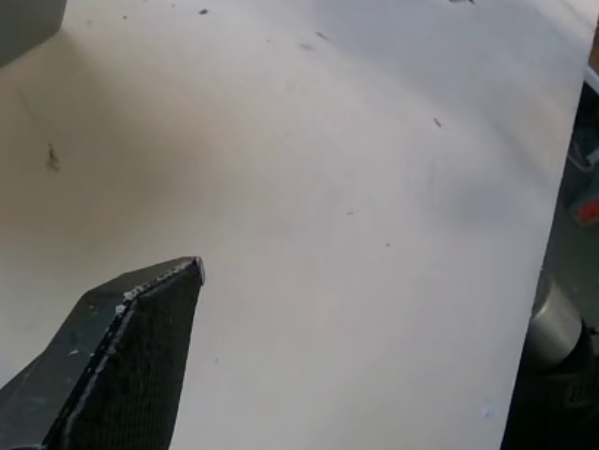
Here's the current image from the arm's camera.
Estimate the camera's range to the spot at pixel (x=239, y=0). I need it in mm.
208 mm.
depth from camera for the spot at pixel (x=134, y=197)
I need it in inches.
6.0 in.
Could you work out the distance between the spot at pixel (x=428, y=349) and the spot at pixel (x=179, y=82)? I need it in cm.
11.2 cm.
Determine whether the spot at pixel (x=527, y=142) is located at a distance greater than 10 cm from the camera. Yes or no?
Yes.
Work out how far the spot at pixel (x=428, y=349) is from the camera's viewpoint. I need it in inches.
7.0 in.
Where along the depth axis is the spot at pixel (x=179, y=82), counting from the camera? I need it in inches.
7.0 in.
